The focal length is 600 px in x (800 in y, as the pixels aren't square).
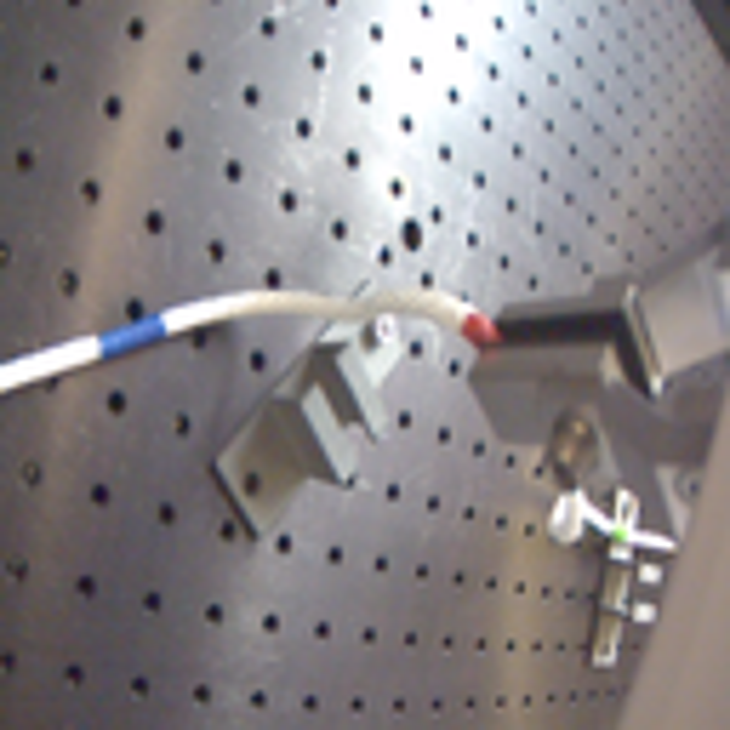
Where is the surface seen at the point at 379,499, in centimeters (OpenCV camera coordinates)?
(0.4, 4.2, 25.6)

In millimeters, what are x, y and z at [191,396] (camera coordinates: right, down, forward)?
(-64, 7, 207)

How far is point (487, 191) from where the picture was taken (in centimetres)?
29.5

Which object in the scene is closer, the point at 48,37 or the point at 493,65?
the point at 48,37

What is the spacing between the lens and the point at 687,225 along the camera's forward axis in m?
0.439

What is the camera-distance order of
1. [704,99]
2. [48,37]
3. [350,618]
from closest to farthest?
1. [48,37]
2. [350,618]
3. [704,99]

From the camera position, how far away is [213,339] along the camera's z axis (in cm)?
21.2

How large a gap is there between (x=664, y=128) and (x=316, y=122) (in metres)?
0.318

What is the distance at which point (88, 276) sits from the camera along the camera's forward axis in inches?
7.28

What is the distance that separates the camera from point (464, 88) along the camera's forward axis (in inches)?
11.29

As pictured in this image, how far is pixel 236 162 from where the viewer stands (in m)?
0.218

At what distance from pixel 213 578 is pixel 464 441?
0.131 meters

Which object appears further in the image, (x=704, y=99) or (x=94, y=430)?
(x=704, y=99)

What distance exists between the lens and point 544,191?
1.061 ft

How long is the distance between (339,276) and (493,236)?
0.095 metres

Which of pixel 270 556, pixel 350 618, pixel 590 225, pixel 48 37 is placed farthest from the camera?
pixel 590 225

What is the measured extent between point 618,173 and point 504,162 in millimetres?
121

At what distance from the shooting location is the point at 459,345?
0.931 ft

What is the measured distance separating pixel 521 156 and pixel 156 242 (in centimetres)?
20.1

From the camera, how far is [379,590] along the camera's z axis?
10.09 inches

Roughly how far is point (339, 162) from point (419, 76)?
59 millimetres

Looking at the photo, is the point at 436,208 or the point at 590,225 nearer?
the point at 436,208

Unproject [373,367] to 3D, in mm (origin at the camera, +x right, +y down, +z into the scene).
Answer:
(1, -1, 249)
